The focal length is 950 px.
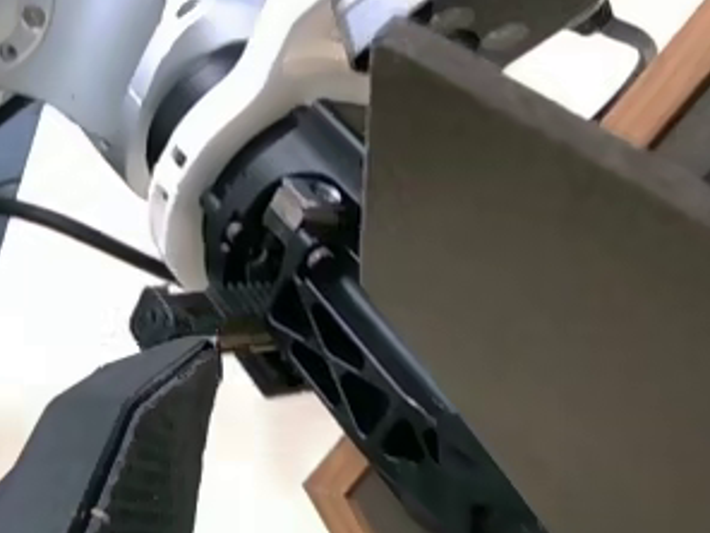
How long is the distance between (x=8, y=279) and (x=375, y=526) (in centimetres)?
34.5

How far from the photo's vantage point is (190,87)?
22.0cm

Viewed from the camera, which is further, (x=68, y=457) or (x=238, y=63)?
(x=238, y=63)

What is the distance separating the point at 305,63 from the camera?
0.187m

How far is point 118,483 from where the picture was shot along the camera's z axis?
7.2 cm

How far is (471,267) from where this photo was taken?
0.102 meters

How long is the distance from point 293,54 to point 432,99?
10.2cm

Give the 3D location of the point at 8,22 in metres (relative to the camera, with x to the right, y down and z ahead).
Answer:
(-0.083, -0.059, 0.231)

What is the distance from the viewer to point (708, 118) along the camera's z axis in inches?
5.73

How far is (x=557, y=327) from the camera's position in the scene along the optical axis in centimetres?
9.6

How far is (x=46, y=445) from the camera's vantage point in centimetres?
7.6

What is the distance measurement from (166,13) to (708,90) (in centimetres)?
13.4

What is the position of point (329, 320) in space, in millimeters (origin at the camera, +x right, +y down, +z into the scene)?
(-4, 10, 169)

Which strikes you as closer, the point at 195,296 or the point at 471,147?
the point at 471,147

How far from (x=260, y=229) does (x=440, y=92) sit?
0.105 m

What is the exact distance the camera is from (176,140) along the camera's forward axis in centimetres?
20.2

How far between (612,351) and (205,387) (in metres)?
0.041

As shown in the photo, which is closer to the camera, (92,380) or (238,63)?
(92,380)

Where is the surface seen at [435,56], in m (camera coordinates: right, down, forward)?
(0.007, -0.019, 0.085)

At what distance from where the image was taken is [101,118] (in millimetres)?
237
